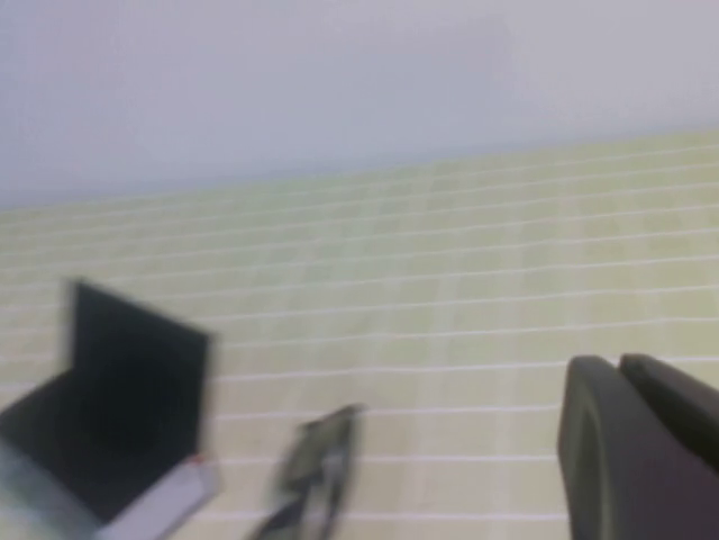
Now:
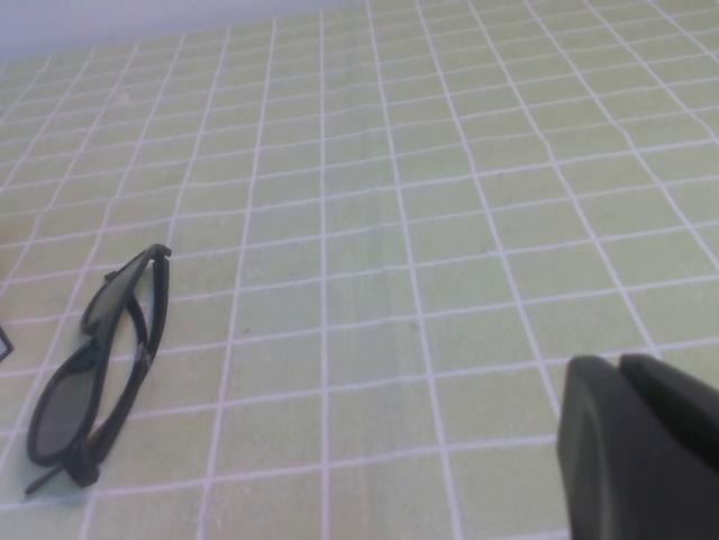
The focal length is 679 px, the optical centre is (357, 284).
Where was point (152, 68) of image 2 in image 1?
[351, 204]
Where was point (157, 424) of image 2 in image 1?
out of view
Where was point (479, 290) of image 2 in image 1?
hidden
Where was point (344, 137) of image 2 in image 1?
[531, 301]
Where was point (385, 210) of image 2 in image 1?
hidden
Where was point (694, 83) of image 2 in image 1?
out of view
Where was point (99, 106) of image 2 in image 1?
[303, 240]
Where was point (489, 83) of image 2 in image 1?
[685, 257]
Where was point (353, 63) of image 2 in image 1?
[541, 218]
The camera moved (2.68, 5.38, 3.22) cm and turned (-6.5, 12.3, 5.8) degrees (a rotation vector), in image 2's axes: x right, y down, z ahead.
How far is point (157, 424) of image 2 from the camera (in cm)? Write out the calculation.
In image 1: out of view, so can't triangulate
Depth by eye ≈ 31.8 cm
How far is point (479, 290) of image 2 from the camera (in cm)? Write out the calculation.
In image 1: hidden, so can't triangulate
Depth by eye ≈ 35.6 cm
